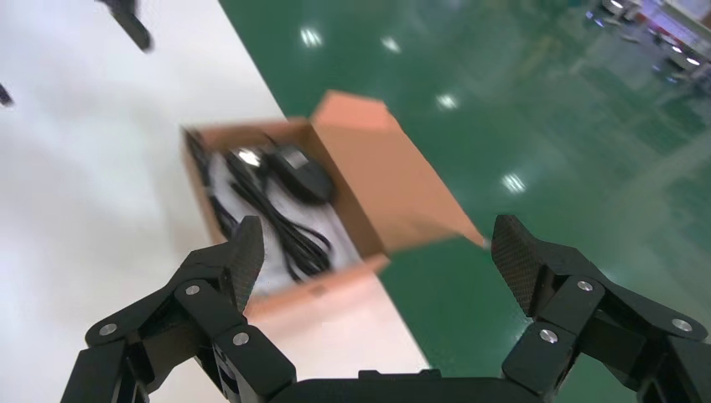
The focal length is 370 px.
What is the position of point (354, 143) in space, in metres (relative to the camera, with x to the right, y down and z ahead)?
(-0.005, -0.092, 0.547)

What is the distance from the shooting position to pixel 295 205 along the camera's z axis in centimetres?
48.2

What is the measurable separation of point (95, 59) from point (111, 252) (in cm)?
31.7

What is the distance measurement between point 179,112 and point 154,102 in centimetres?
3.5

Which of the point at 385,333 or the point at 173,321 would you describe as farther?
the point at 385,333

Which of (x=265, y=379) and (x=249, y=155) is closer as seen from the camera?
(x=265, y=379)

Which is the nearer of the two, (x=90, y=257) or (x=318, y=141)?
(x=90, y=257)

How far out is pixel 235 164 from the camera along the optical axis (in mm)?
478

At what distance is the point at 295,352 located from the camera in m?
0.376

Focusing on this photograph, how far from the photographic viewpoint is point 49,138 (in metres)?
0.425

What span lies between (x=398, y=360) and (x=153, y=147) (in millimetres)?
409

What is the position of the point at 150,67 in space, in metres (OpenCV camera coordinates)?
(-0.316, -0.210, 0.553)

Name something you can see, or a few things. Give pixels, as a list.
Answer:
- box [314, 290]

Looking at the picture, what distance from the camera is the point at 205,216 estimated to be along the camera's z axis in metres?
0.436

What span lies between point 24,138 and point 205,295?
1.563 ft

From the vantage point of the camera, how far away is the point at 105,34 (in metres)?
0.555

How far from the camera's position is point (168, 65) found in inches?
22.48

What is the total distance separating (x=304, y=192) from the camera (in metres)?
0.476
